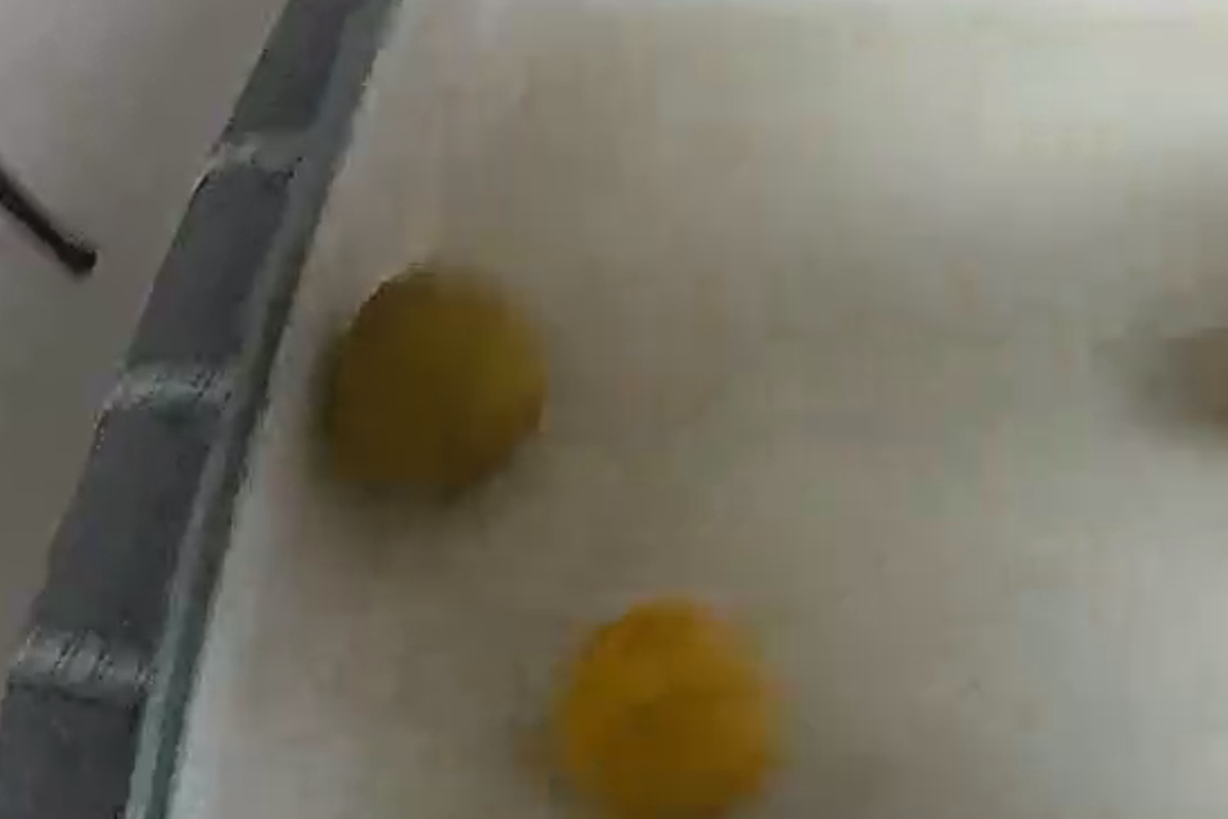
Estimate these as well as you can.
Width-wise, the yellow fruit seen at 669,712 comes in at 24 mm.
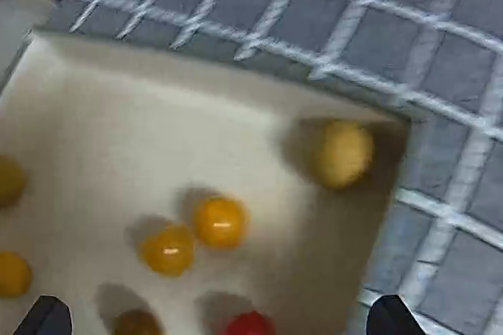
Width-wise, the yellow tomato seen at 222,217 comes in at 20 mm.
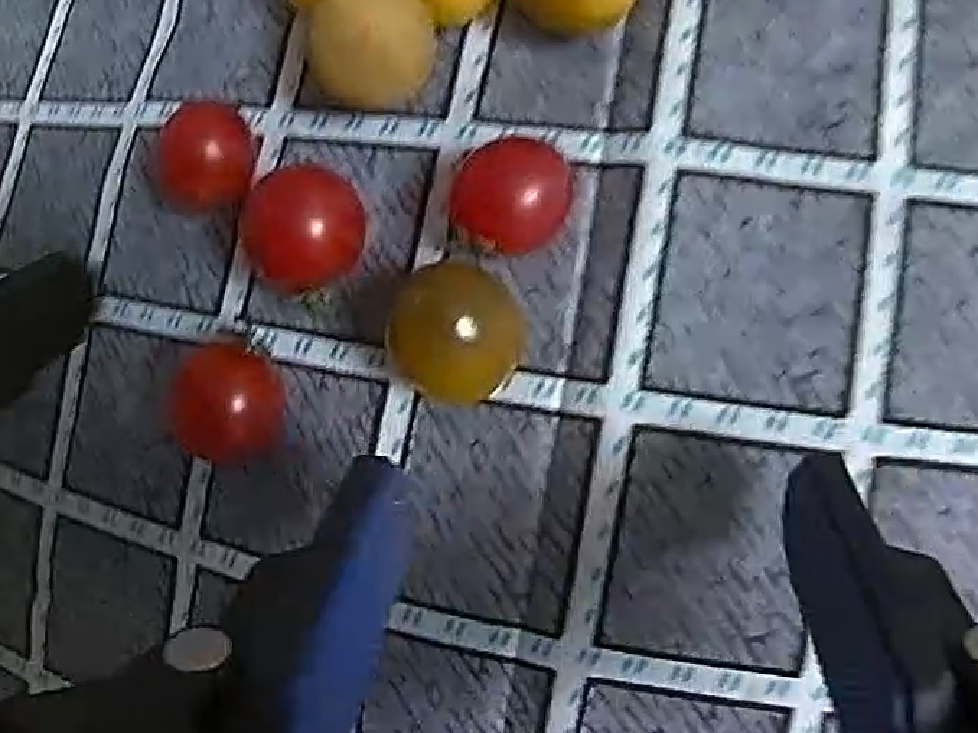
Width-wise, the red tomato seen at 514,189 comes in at 20 mm.
